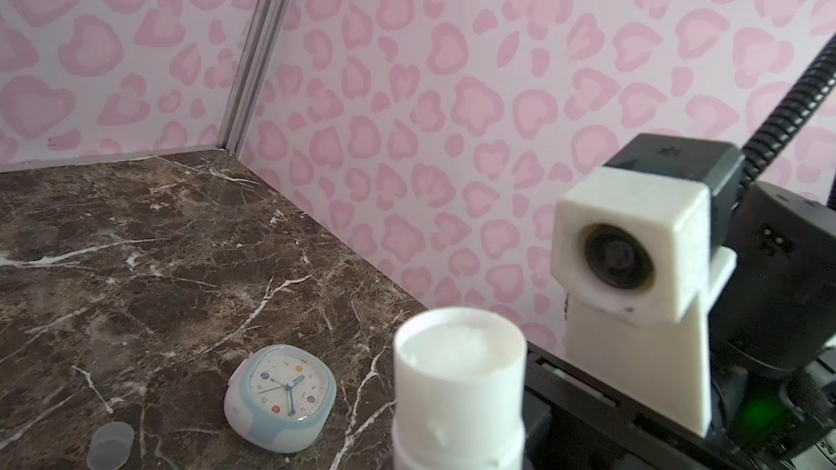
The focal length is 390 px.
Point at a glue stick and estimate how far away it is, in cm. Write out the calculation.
Position in the image: (457, 451)
Opposite edges: (392, 454), (524, 457)
Apparent span = √((524 − 392)² + (457 − 454)²) = 132 px
True span ≈ 2.4 cm
Depth = focal length × true span ÷ apparent span = 390 × 2.4 ÷ 132 = 7.1 cm
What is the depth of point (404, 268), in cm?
76.3
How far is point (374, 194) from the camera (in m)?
0.735
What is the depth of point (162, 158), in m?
0.605
